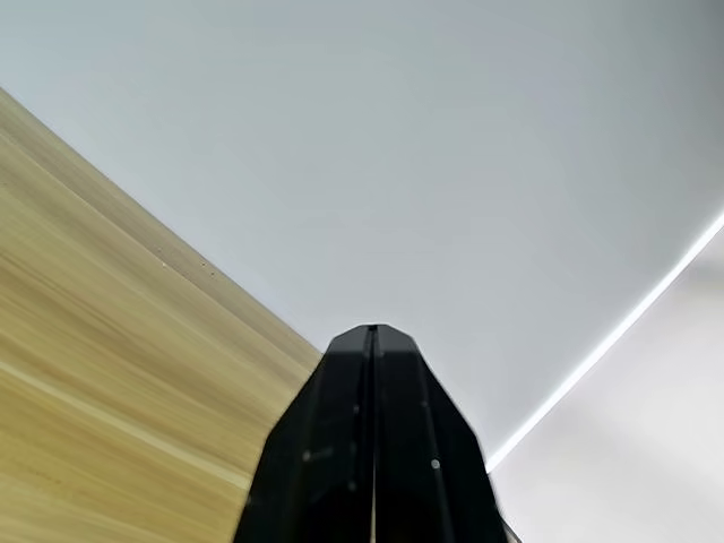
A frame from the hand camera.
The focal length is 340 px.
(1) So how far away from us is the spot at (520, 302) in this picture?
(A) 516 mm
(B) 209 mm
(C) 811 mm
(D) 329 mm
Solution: (C) 811 mm
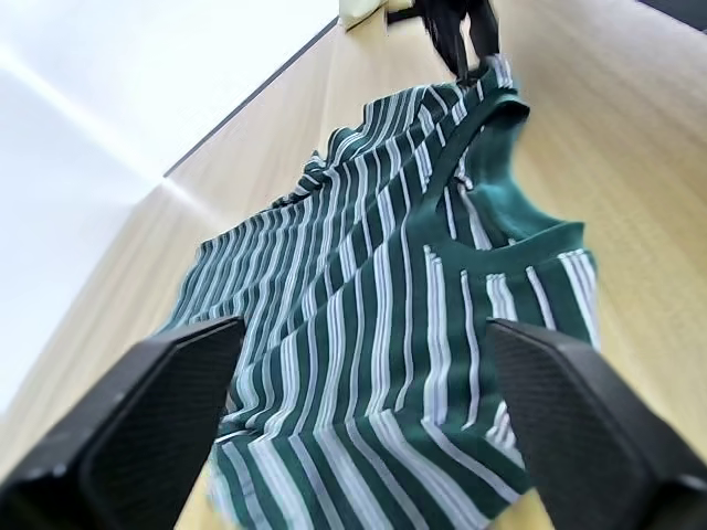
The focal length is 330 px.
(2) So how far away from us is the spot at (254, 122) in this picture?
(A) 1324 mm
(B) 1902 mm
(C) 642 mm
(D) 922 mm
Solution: (C) 642 mm
